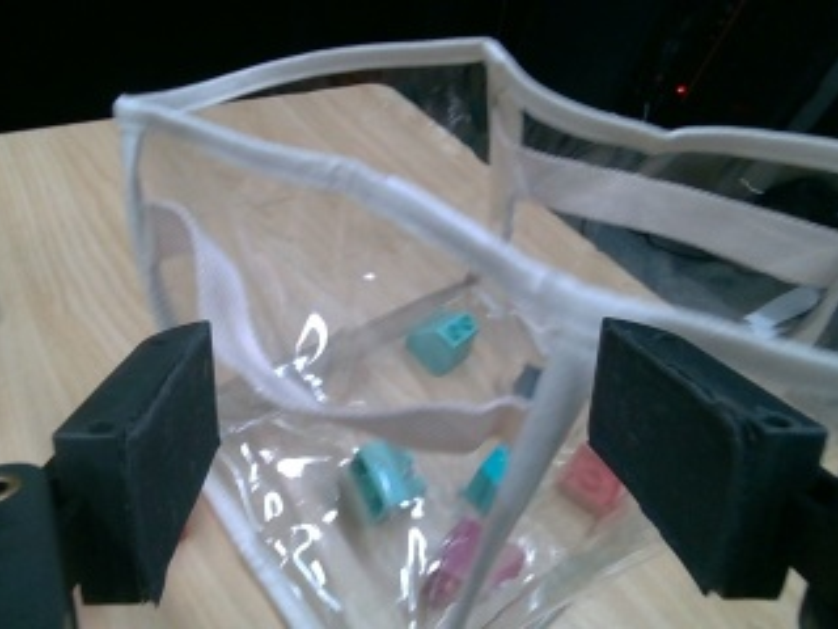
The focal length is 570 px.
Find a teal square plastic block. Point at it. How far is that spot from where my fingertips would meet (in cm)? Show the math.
Where the fingertips would meet: pixel (400, 347), depth ≈ 11.2 cm
Teal square plastic block: pixel (438, 339), depth ≈ 34.8 cm
Ahead = object depth - fingertip depth = 34.8 - 11.2 = 23.6 cm
Right of the fingertips ≈ 4.2 cm
Down from the fingertips ≈ 0.9 cm
Distance = √(ahead² + right² + down²) = √(23.6² + 4.2² + 0.9²) = 24.0 cm
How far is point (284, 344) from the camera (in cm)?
35.6
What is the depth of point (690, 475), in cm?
7.4
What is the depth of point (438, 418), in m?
0.147
